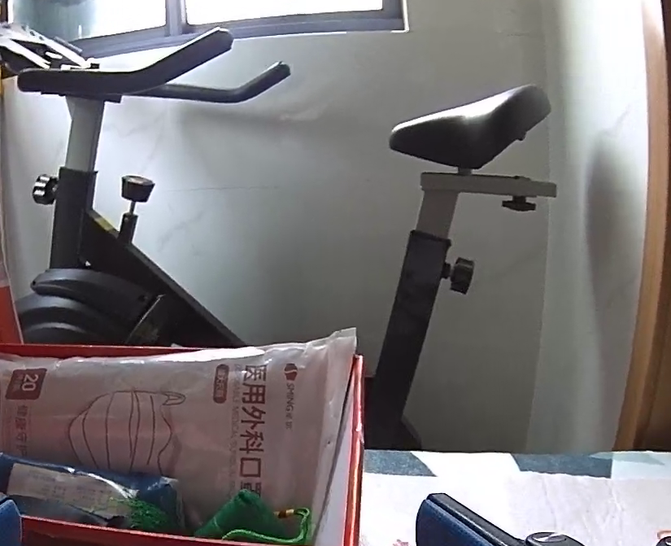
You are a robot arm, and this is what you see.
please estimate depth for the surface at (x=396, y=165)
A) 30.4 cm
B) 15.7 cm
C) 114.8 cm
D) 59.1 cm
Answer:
C)
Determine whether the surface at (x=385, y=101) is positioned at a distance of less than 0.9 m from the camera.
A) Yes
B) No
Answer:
B)
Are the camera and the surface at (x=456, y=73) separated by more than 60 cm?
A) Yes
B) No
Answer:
A)
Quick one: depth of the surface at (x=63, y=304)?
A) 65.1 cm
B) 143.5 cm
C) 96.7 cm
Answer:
C)
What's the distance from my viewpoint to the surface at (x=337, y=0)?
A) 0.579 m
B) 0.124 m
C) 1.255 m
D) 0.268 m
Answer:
C)
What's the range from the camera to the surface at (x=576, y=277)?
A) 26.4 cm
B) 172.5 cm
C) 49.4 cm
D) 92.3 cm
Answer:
D)
